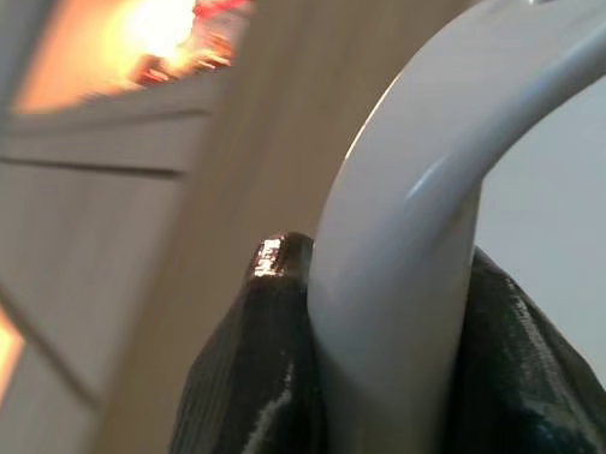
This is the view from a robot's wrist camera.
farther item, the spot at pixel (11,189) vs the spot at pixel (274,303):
spot at pixel (11,189)
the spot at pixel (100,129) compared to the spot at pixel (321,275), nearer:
spot at pixel (321,275)
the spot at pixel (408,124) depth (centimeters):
6
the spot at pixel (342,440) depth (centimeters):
6
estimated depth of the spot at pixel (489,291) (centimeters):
7
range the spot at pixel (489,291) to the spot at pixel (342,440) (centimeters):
3
